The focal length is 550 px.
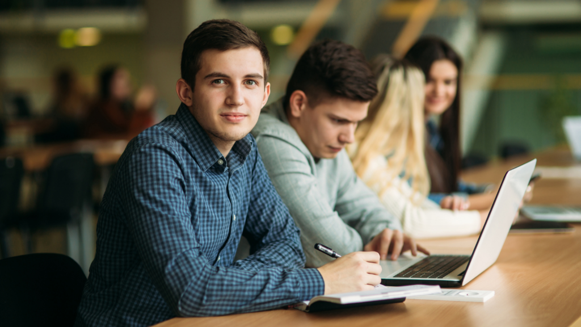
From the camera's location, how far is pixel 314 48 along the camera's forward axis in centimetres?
168

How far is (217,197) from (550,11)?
29.9 feet

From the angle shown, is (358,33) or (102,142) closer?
(102,142)

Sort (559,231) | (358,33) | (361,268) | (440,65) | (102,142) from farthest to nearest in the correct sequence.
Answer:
(358,33)
(102,142)
(440,65)
(559,231)
(361,268)

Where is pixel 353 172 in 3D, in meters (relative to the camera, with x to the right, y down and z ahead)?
(0.21, 0.03, 1.83)

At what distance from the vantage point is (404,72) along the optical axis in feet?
6.81

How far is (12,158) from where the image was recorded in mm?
3205

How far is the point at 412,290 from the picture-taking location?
1.05m

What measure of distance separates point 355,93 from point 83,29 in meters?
12.3

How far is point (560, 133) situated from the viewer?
803 centimetres

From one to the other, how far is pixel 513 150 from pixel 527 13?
15.4 ft

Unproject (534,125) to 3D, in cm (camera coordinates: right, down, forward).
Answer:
(370, -58, 829)

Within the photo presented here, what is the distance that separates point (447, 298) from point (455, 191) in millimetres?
1717

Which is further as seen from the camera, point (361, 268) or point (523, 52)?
point (523, 52)

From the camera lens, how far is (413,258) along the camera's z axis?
1524 mm

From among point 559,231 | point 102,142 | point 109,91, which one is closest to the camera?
point 559,231

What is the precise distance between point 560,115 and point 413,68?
664 cm

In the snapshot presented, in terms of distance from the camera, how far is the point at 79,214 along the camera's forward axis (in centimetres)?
364

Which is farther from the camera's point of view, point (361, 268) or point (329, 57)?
point (329, 57)

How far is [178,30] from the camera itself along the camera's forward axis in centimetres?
746

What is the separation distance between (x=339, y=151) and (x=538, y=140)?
7.54 metres

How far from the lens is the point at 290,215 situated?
145 cm

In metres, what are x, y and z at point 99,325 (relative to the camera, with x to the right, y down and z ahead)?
(-0.39, 0.33, 1.11)
